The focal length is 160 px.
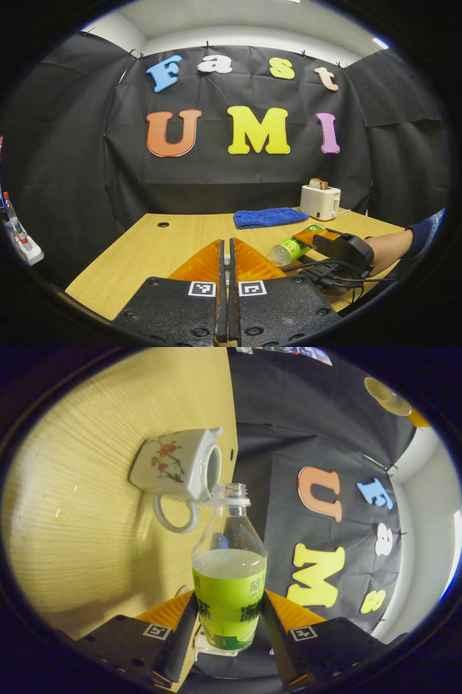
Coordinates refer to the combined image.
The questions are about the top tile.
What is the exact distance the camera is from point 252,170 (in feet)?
2.361

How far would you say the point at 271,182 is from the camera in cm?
72.3

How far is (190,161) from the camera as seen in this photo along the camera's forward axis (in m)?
0.697

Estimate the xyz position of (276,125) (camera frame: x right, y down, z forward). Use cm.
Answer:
(24.2, -29.0, 75.3)

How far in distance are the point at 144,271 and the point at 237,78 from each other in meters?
1.067

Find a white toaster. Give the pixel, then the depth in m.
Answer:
[319, 202], 0.571 m

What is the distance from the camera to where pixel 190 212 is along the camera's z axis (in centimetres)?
69.7

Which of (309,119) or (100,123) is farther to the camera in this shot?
(309,119)

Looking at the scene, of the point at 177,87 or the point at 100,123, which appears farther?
the point at 177,87

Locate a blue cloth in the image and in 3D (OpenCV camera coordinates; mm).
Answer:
(268, 218), at (156, 208, 600)

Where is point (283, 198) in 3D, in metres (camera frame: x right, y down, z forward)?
(0.270, 0.145, 0.744)

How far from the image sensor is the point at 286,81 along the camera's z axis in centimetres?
79.3

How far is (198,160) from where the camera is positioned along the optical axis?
0.702 meters

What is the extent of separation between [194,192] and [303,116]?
0.770 meters

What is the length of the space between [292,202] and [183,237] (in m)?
0.572

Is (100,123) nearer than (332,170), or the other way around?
(100,123)

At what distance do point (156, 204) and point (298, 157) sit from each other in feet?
2.521

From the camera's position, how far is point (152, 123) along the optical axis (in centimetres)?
69.8

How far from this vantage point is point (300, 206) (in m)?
0.720
